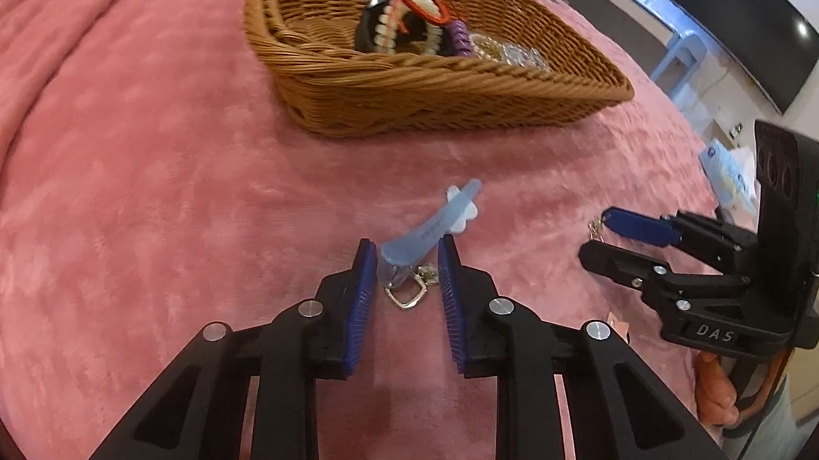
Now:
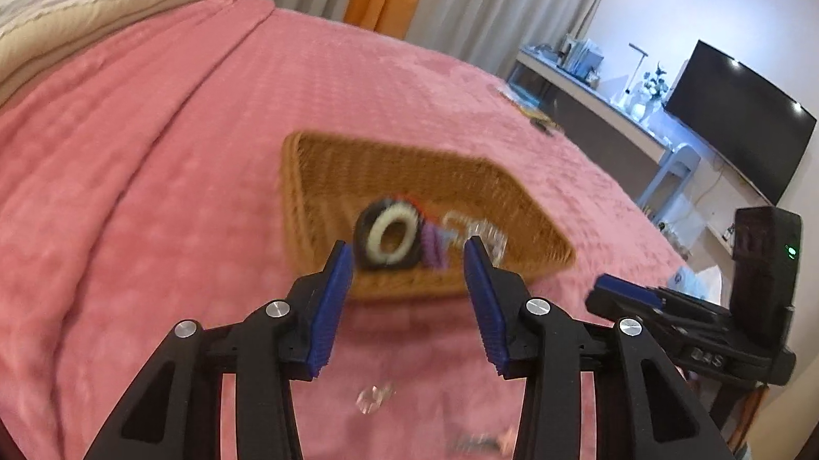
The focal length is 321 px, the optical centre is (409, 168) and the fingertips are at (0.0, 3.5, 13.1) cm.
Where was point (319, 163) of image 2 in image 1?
out of view
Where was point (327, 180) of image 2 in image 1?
[313, 0]
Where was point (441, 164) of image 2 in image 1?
out of view
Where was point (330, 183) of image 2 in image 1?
[317, 3]
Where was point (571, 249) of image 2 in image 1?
[628, 82]
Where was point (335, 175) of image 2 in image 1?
out of view
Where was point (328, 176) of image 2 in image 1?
out of view
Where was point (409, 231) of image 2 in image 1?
[432, 31]
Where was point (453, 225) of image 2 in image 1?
[481, 46]
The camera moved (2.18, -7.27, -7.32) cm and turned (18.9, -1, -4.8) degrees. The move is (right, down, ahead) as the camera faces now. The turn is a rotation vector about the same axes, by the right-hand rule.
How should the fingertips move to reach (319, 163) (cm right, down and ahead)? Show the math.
Match in image 1: out of view, so can't triangulate
Estimated depth ≈ 32.3 cm
Right of the camera ≈ -9.3 cm
Down from the camera ≈ -0.5 cm
From the fingertips = (right, down, depth) - fingertips = (-9.3, -0.5, 32.3) - (0.0, 3.5, 13.1) = (-9.3, -4.0, 19.2) cm
Between the fingers? no
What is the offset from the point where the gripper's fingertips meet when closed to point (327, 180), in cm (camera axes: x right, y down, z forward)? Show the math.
Match in image 1: (313, 0)
Lens distortion: too large to triangulate
Estimated depth ≈ 33.0 cm
Right of the camera ≈ -8.6 cm
Down from the camera ≈ 1.3 cm
From the fingertips = (right, down, depth) - fingertips = (-8.6, 1.3, 33.0) - (0.0, 3.5, 13.1) = (-8.6, -2.2, 19.9) cm
Between the fingers? no
